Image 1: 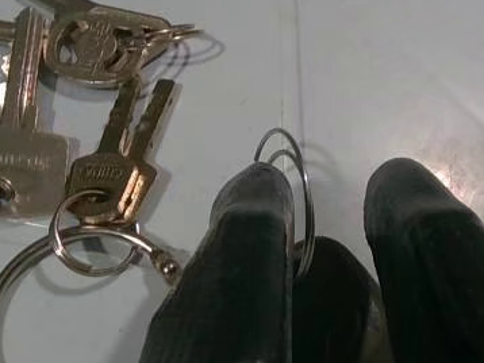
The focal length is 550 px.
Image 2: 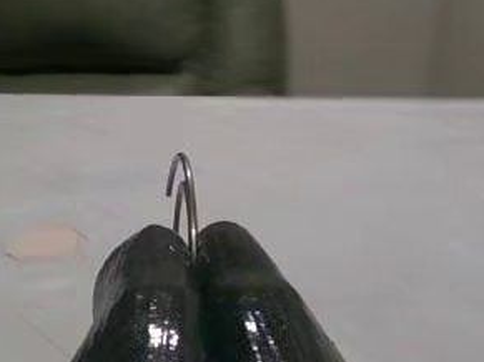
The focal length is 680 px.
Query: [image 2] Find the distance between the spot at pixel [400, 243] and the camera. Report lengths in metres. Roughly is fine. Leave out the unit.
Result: 0.40
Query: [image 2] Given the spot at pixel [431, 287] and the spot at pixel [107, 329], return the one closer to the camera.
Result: spot at pixel [107, 329]
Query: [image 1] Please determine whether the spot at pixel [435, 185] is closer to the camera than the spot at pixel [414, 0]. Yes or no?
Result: yes
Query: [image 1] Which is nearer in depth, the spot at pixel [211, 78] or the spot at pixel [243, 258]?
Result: spot at pixel [243, 258]
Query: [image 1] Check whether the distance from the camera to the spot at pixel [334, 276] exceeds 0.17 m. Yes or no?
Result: no
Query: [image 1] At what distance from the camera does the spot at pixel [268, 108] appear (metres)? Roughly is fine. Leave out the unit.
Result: 0.14
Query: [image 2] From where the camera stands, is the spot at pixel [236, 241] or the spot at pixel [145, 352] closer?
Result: spot at pixel [145, 352]
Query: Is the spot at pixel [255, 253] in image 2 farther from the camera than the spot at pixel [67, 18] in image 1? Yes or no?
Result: no
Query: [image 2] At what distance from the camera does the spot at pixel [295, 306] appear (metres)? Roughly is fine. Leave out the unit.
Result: 0.07
